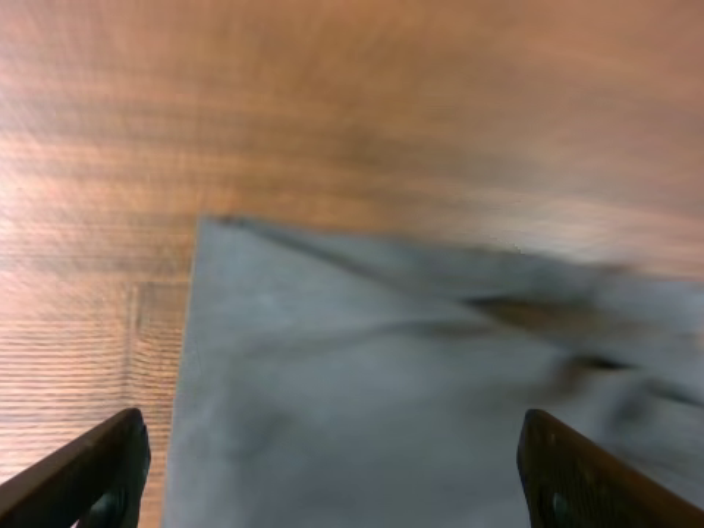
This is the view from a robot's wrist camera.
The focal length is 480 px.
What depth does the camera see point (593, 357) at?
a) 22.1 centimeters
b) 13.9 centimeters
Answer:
a) 22.1 centimeters
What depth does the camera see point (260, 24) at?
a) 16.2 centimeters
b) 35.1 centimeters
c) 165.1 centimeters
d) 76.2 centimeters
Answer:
a) 16.2 centimeters
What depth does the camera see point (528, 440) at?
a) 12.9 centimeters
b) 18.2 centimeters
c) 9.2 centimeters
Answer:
c) 9.2 centimeters
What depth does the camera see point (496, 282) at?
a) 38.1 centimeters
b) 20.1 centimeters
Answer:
b) 20.1 centimeters
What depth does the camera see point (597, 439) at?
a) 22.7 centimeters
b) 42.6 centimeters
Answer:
a) 22.7 centimeters
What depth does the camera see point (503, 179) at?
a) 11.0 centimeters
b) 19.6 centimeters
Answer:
b) 19.6 centimeters
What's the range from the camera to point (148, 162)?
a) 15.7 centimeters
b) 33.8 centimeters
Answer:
a) 15.7 centimeters
